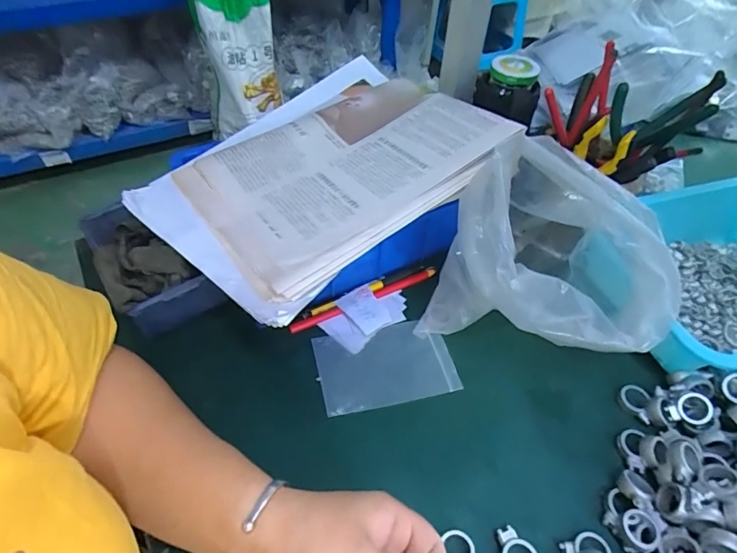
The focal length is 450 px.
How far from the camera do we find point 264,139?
1.566ft

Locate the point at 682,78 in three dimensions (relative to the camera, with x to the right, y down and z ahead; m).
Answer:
(0.370, -0.233, 0.531)

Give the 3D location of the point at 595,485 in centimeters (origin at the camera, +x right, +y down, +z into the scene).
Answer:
(18.0, 16.5, 35.7)

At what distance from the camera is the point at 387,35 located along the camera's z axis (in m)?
1.745

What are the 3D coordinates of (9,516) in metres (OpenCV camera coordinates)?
(-0.138, 0.092, 0.173)

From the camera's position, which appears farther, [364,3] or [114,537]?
[364,3]

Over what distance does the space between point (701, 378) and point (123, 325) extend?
1.710ft

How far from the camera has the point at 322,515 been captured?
25.1cm

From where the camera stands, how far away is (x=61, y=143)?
1.898m

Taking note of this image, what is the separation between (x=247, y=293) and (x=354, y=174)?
16.3cm

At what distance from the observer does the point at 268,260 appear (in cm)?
36.2

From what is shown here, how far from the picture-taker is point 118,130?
208.5 centimetres

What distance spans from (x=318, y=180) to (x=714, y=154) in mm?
634

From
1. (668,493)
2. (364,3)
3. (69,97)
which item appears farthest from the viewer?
(69,97)

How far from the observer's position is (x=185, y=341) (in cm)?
43.2

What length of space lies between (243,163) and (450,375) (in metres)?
0.287

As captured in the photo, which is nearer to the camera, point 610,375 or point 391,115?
point 610,375

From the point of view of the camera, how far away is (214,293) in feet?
1.436

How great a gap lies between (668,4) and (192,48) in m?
2.098

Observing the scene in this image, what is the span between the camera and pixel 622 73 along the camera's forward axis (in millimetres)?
497

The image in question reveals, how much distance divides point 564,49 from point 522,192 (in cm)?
25.5

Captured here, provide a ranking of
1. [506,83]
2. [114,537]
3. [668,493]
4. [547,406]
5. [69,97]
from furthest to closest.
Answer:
[69,97] > [506,83] > [547,406] > [668,493] > [114,537]

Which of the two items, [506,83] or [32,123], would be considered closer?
[506,83]
